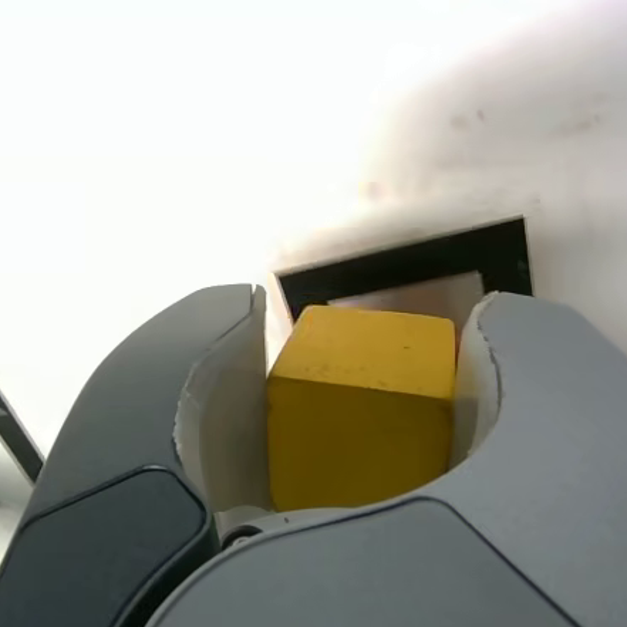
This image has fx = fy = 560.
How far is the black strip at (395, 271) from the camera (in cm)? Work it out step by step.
Physical size ≈ 9.7 cm
Endpoints: (281, 285), (528, 256)
Size in the image = √((528 - 281)² + (285 - 256)²) = 249 px
Distance = focal length × physical size / size in the image = 560 × 9.7 / 249 = 21.8 cm
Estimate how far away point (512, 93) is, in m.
0.18
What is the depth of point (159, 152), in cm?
21.7
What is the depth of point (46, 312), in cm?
26.7
